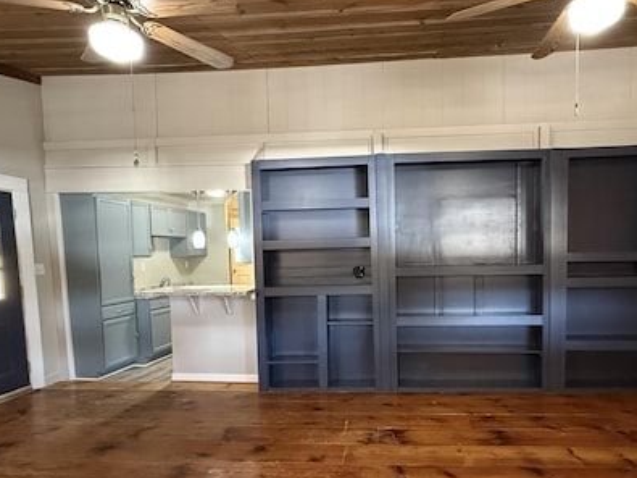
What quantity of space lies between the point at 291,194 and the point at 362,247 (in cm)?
85

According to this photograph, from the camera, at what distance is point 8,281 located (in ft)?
14.7

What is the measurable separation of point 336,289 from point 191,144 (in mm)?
2011

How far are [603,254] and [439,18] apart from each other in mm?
2244

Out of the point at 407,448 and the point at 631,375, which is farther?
the point at 631,375

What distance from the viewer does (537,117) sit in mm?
4075

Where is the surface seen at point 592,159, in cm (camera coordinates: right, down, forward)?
(237, -68, 382)

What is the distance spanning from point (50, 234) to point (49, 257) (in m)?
0.23

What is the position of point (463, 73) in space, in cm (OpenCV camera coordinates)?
(134, -148, 421)

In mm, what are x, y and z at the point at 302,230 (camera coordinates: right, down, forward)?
(-128, -61, 4328)

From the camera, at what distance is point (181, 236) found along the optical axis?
726 cm

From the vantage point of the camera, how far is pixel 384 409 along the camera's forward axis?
349 centimetres

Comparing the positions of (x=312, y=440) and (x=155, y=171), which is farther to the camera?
(x=155, y=171)

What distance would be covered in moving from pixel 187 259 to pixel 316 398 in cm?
444

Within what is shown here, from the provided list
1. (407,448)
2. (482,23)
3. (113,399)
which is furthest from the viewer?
(113,399)

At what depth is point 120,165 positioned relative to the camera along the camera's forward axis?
4798 mm

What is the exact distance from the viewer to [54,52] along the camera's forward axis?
4.25 m

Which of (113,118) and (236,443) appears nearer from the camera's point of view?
(236,443)

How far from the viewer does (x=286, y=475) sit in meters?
2.50

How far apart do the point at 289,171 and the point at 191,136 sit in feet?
3.44

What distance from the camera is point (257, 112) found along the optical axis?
4.57 m

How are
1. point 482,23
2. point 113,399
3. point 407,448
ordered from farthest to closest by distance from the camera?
point 113,399 > point 482,23 > point 407,448

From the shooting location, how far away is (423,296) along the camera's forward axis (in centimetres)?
409
